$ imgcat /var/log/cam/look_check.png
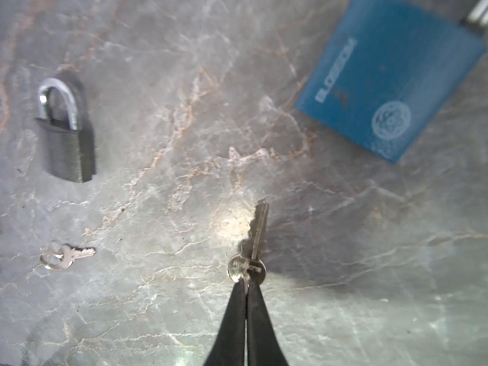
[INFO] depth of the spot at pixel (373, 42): 5.7 cm
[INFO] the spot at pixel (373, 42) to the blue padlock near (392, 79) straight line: 1.2 cm
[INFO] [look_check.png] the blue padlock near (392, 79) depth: 5.8 cm
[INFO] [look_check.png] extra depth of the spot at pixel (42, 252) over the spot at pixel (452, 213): 10.3 cm
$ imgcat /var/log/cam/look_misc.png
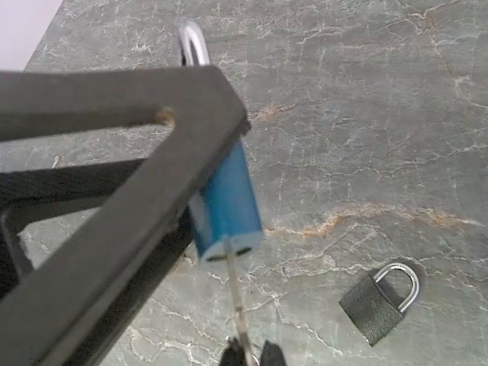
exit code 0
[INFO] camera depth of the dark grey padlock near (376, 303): 27.0 cm
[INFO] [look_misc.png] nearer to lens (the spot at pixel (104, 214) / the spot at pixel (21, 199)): The spot at pixel (104, 214)
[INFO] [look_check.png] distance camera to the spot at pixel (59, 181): 14.1 cm
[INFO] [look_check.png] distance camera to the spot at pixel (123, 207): 12.8 cm
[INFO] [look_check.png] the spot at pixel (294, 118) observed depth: 8.1 cm
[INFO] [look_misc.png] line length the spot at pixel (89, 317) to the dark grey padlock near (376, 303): 23.5 cm
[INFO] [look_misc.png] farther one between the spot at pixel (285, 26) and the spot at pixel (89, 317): The spot at pixel (285, 26)
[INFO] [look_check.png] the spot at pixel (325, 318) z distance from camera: 10.5 cm
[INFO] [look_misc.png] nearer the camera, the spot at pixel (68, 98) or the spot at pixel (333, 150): The spot at pixel (68, 98)
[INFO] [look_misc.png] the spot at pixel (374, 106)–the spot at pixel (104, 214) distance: 29.1 cm
